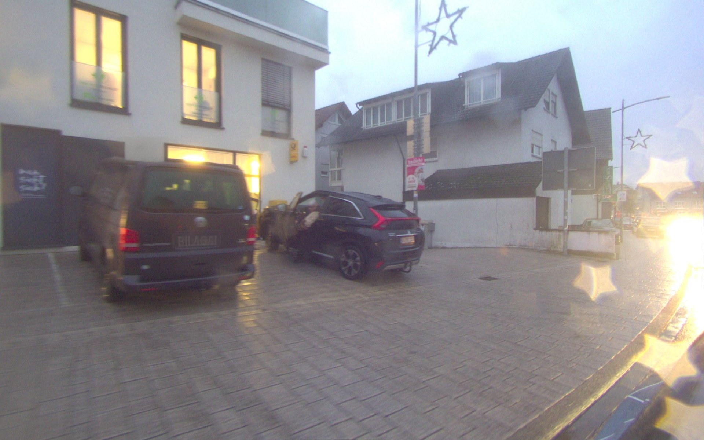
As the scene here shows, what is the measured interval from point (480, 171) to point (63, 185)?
17.0m

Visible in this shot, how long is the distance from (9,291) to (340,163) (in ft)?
81.6

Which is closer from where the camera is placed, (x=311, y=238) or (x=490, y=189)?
(x=311, y=238)

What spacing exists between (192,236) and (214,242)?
0.31 meters

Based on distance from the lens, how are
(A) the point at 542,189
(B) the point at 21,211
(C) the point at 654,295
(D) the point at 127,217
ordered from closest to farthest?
(D) the point at 127,217, (C) the point at 654,295, (B) the point at 21,211, (A) the point at 542,189

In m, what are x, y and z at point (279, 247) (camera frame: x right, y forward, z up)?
(-1.65, 8.85, -0.74)

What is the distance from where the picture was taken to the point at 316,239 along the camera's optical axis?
792 centimetres

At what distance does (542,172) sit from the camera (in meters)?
15.8

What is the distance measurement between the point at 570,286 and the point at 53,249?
38.2 feet

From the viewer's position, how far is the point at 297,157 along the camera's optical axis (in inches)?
485

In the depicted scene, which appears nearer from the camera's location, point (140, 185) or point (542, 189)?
point (140, 185)

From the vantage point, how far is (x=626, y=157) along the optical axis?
2263cm

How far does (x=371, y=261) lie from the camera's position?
691cm

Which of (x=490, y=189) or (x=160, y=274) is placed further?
(x=490, y=189)

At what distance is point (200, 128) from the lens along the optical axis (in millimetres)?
10627

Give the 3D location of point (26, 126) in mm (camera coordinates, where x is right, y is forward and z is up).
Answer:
(-7250, 8218, 1939)

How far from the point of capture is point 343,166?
27.2 metres

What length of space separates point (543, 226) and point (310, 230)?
1256cm

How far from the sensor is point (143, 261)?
14.4 ft

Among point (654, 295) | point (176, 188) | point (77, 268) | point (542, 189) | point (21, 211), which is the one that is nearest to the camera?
point (176, 188)

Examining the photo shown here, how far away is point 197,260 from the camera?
15.7 ft

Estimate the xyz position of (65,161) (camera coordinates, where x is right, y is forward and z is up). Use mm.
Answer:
(-6657, 8585, 1239)

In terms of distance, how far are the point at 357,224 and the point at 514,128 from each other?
48.2ft
